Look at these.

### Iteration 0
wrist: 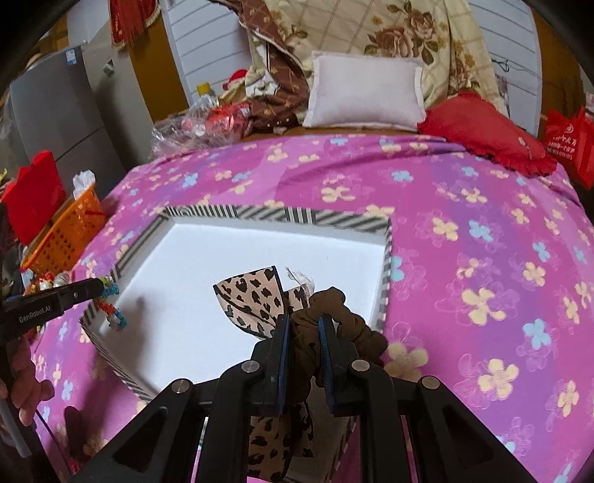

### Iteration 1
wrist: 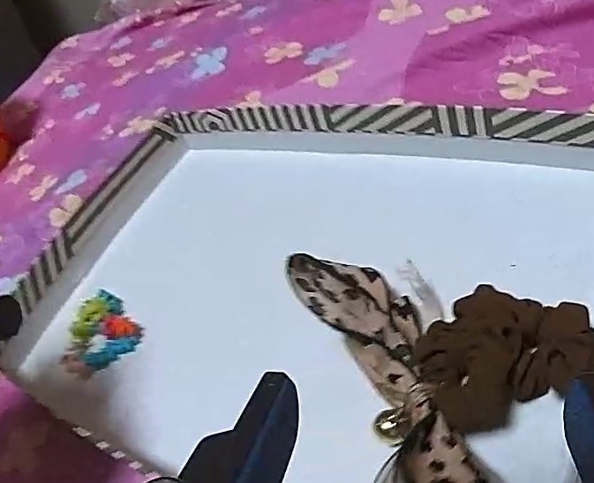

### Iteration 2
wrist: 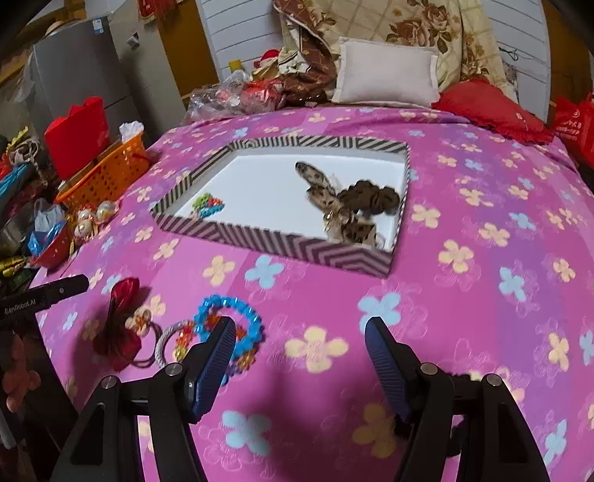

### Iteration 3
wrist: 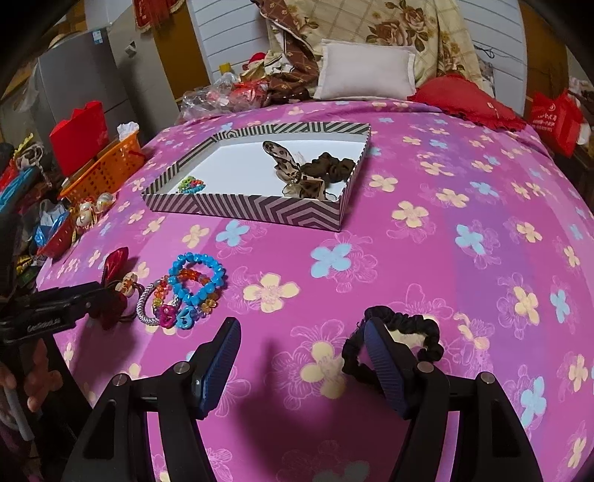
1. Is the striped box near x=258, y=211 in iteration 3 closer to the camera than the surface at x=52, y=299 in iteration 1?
yes
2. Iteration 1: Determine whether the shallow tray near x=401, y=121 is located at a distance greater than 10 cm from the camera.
yes
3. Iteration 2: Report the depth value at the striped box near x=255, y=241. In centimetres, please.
24.0 cm
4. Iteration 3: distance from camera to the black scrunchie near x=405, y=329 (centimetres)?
14.2 cm
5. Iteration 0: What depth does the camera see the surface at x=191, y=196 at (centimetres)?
40.6 cm
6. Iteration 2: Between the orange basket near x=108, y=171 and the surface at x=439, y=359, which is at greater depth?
the orange basket near x=108, y=171
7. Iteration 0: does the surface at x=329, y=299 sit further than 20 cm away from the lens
no
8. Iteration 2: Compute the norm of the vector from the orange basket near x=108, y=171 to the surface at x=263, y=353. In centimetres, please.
62.6 cm
